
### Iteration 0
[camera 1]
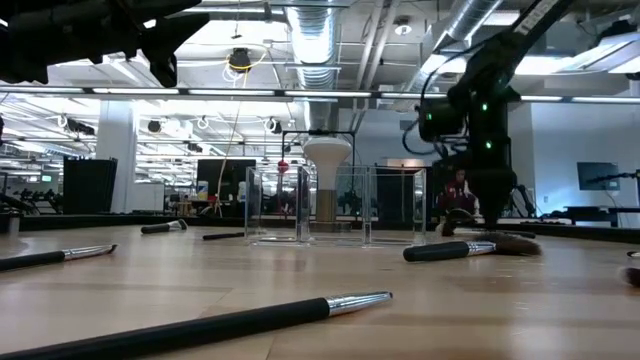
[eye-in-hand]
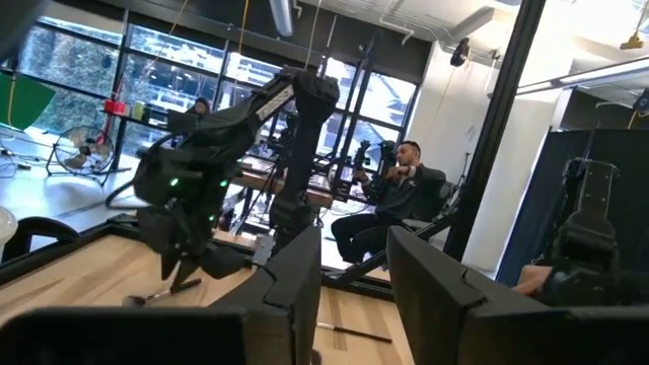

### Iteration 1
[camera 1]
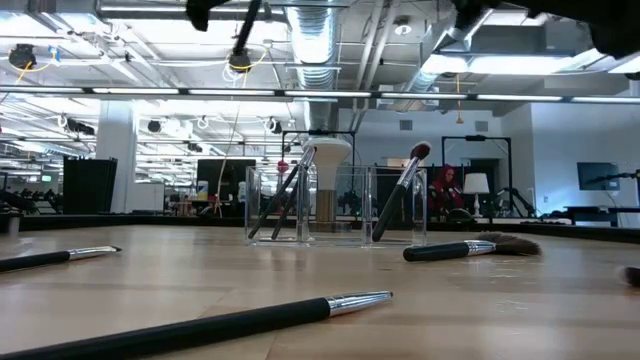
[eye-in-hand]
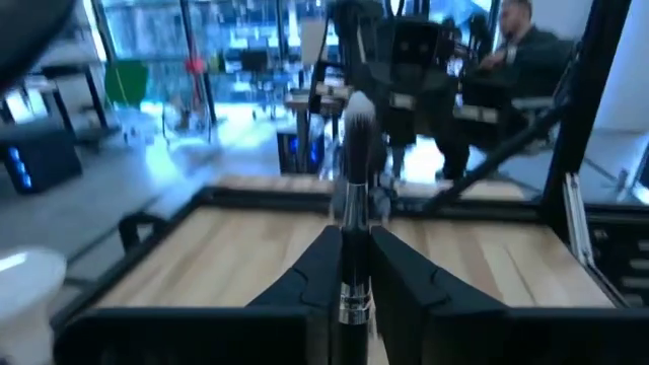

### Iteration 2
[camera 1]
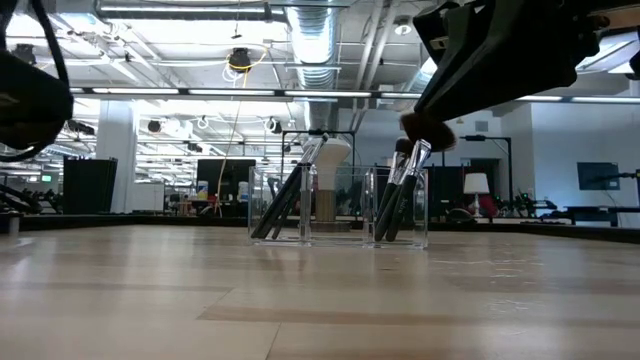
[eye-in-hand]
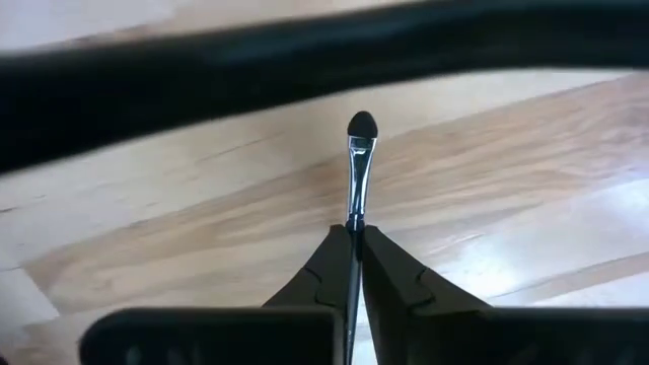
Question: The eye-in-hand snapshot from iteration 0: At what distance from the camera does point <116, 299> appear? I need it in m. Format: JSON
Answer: {"estimate_m": 0.48}

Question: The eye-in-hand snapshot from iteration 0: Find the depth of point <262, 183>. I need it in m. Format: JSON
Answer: {"estimate_m": 1.89}

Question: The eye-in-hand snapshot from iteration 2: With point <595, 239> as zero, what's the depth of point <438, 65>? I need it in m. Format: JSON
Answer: {"estimate_m": -0.05}

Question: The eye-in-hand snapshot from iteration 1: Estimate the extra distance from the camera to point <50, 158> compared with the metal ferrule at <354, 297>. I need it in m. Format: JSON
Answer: {"estimate_m": 2.82}

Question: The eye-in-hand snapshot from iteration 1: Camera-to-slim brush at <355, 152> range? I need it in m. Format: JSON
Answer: {"estimate_m": 0.10}

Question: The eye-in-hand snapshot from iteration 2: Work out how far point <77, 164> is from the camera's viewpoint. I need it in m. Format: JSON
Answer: {"estimate_m": 0.10}

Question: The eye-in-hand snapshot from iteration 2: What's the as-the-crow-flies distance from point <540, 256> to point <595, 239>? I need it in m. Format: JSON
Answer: {"estimate_m": 0.03}

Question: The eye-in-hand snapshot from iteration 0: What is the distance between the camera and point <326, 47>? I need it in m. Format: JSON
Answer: {"estimate_m": 4.24}

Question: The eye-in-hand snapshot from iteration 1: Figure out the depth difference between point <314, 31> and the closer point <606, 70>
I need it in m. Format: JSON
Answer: {"estimate_m": 1.50}

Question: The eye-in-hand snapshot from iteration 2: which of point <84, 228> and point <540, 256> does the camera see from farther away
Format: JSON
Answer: {"estimate": "point <540, 256>"}

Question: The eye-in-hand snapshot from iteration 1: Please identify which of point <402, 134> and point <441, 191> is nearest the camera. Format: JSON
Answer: {"estimate": "point <402, 134>"}

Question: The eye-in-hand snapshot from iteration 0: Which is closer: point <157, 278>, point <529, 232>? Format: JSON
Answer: {"estimate": "point <157, 278>"}

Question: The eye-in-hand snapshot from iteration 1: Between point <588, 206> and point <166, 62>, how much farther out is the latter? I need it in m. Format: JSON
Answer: {"estimate_m": 3.58}

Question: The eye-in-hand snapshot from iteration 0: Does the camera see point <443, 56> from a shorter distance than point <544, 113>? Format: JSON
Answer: {"estimate": false}

